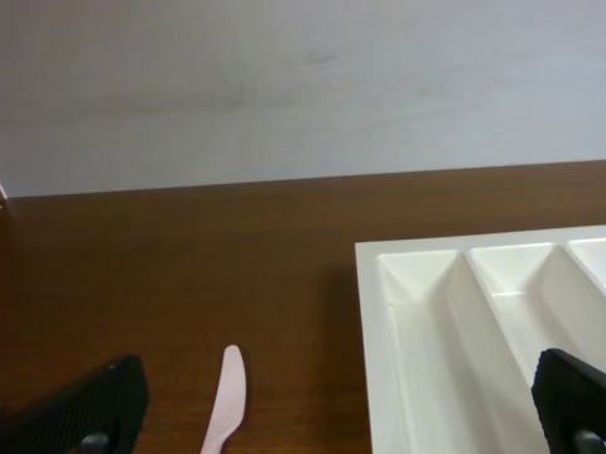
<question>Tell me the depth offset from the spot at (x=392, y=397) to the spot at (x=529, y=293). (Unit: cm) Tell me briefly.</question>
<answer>Something like 12.3 centimetres.</answer>
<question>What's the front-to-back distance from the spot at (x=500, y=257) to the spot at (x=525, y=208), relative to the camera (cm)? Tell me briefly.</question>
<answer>Roughly 14.0 centimetres farther from the camera.</answer>
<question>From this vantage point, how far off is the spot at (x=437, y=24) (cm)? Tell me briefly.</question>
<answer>Around 50.4 centimetres.</answer>
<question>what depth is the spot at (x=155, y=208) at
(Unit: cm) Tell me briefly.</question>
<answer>Roughly 59.9 centimetres.</answer>
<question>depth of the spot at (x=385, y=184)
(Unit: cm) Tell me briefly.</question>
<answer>The depth is 57.7 centimetres.</answer>
